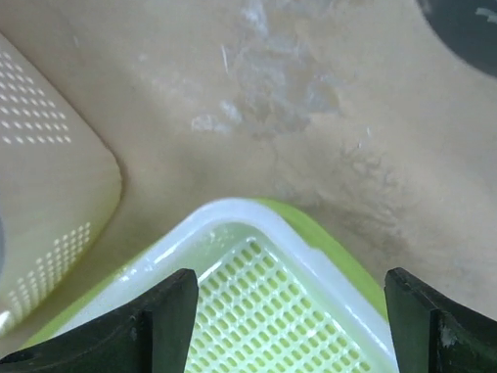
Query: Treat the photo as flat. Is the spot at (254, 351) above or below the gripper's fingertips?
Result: Below
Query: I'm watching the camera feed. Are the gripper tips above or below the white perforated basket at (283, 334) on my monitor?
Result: Above
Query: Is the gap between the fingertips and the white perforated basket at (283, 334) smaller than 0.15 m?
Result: No
